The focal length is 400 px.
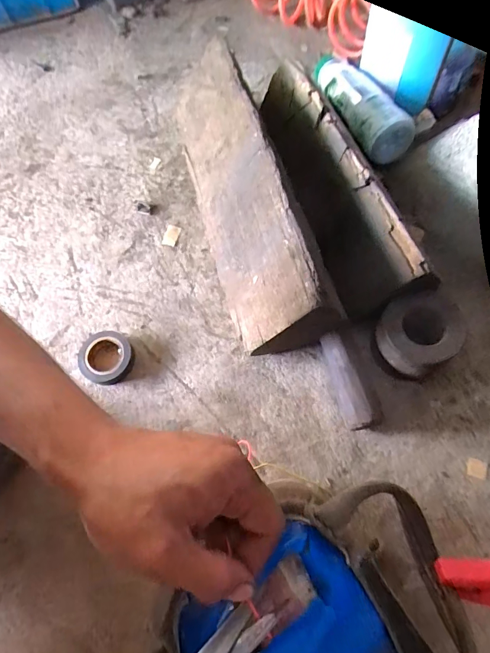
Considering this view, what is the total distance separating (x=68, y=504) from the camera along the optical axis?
41.1 cm

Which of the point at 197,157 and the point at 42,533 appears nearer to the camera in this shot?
the point at 42,533

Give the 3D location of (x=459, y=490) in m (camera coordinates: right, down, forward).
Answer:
(0.213, 0.163, 0.395)

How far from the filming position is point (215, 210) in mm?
503

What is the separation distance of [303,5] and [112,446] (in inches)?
35.37

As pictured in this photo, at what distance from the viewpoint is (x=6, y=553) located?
0.392 meters

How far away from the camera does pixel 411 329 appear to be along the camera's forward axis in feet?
1.338

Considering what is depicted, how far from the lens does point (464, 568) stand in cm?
27.8

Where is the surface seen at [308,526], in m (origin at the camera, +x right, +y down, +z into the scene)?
(0.040, 0.126, 0.251)

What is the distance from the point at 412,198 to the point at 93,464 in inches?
20.39

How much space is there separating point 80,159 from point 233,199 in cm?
27.6

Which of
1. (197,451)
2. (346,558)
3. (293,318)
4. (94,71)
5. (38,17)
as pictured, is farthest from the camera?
(38,17)

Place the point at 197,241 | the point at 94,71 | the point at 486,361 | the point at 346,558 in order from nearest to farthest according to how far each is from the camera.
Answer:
the point at 346,558 → the point at 486,361 → the point at 197,241 → the point at 94,71

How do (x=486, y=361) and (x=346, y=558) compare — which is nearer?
(x=346, y=558)

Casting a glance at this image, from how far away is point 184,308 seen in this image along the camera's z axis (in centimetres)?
48.6

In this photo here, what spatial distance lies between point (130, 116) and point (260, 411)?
1.691 feet

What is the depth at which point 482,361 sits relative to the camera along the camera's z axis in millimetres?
444

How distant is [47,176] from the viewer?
22.75 inches

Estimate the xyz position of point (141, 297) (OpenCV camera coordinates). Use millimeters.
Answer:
(-129, -36, 495)

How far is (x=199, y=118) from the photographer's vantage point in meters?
0.545

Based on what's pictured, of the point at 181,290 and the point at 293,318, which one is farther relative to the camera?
the point at 181,290

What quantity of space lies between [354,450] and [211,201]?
34.5cm

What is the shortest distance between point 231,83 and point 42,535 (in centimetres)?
54.5
